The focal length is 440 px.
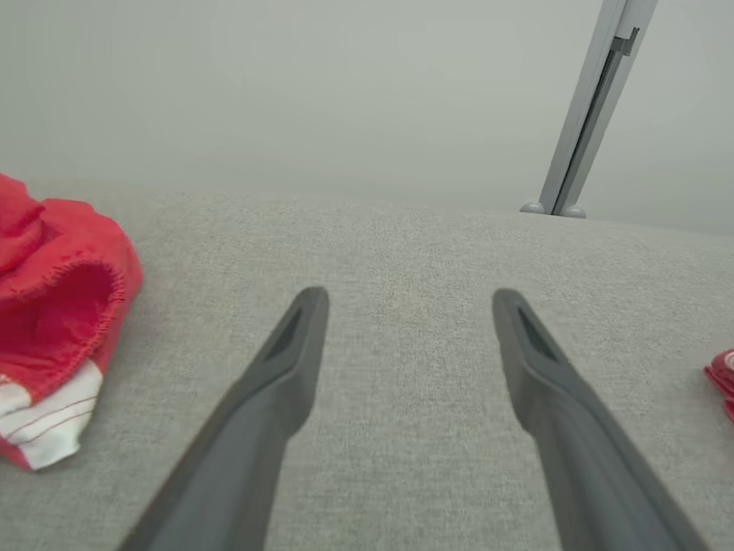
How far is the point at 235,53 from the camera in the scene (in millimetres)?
577

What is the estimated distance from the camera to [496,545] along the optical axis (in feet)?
0.50

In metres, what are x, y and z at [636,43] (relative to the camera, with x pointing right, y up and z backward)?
(0.349, 0.304, -0.519)

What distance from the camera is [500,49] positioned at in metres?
0.54

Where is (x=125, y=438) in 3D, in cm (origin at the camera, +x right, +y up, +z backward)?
(-9.5, -6.5, -18.4)

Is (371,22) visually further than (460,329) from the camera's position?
Yes

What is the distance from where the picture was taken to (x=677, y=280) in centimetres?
29.4

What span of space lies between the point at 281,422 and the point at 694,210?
31.57 inches

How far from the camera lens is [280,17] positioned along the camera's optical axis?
548 mm

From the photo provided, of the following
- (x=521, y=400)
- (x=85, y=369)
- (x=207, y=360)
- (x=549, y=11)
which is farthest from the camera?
(x=549, y=11)

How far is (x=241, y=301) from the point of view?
0.25 meters

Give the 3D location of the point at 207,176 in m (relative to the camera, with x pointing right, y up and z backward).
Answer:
(-0.236, 0.147, -0.684)

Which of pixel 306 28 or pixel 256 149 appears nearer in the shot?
pixel 306 28

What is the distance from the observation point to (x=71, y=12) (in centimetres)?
56.6

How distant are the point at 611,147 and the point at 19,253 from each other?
67.6 cm

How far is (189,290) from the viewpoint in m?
0.26

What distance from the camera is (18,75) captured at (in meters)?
0.62

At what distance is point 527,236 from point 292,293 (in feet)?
0.64

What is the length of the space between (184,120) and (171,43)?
0.10 meters

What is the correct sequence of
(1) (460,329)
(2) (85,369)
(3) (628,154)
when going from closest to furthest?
(2) (85,369) < (1) (460,329) < (3) (628,154)

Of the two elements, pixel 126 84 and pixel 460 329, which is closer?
pixel 460 329

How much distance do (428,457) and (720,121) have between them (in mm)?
688

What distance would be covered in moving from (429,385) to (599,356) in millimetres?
99
